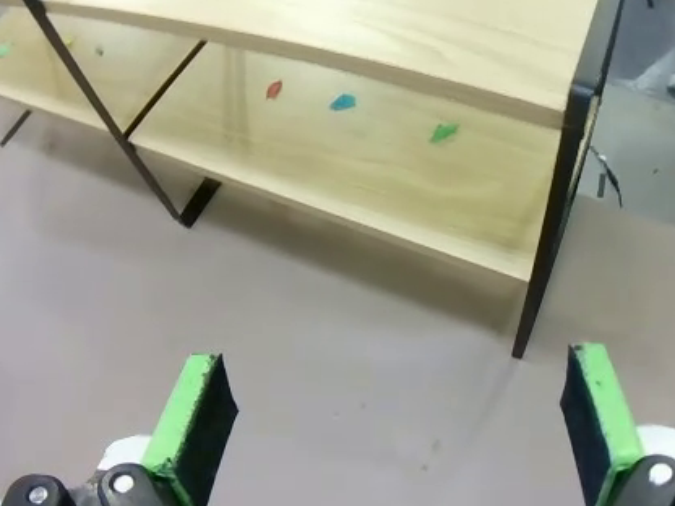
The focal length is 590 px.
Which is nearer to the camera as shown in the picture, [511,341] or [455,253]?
[455,253]

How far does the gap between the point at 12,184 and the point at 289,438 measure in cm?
56.5

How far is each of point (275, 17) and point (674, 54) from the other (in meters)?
2.007

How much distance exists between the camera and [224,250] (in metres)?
0.653

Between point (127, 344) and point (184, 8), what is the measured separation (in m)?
0.404

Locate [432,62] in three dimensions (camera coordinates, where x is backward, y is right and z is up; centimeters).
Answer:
(-27.4, 4.6, 9.3)

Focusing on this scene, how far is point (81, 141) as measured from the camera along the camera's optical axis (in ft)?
2.568

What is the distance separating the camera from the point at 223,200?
687 millimetres

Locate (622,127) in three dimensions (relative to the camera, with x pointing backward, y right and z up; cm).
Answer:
(-166.9, 89.9, 39.1)

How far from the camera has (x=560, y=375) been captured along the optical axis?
0.520 m

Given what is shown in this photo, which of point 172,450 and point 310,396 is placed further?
point 310,396

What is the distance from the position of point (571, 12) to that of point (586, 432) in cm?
24.8

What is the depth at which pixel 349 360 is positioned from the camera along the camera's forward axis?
0.566 meters

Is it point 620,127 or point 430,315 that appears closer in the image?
point 430,315

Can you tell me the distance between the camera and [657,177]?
1560mm

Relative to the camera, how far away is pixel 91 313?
0.644m

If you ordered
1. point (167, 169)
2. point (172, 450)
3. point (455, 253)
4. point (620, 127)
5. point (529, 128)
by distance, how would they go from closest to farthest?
point (172, 450), point (455, 253), point (529, 128), point (167, 169), point (620, 127)

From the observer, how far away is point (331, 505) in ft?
1.649

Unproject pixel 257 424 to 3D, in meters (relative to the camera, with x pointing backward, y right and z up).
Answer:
(-0.551, -0.079, -0.167)

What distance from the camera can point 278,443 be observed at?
1.770 feet

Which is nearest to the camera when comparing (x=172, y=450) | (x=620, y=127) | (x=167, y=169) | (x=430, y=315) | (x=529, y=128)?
(x=172, y=450)

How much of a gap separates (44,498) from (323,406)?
1.550 feet

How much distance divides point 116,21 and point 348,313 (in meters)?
0.355
